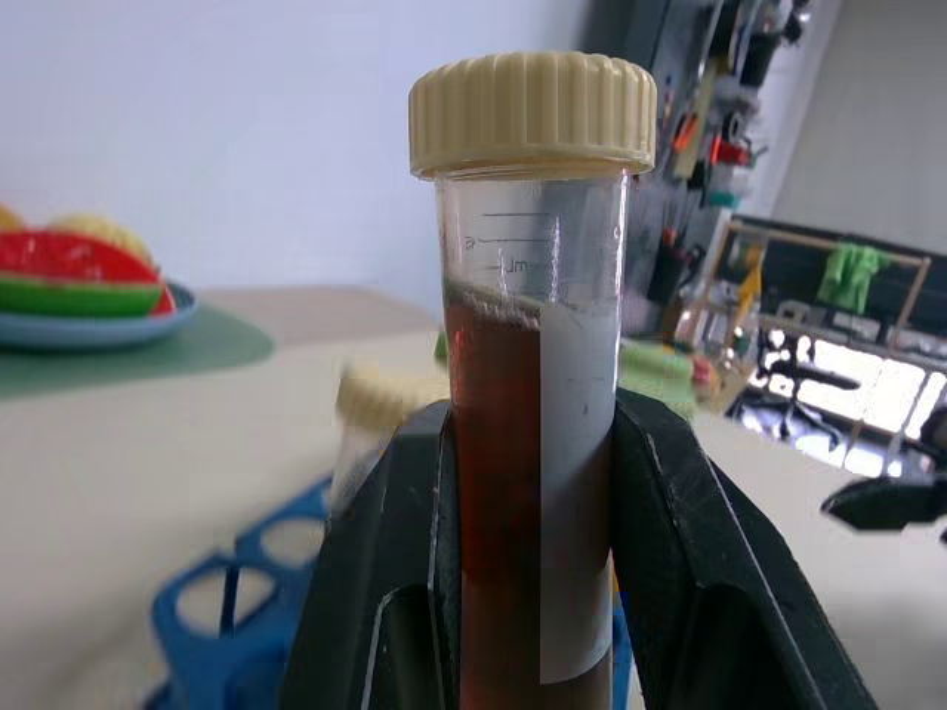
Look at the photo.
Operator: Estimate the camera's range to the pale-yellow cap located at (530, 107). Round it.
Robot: 7 centimetres
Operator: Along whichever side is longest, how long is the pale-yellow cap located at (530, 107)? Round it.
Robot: 3 centimetres
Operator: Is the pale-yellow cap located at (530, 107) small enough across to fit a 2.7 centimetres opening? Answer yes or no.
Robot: yes
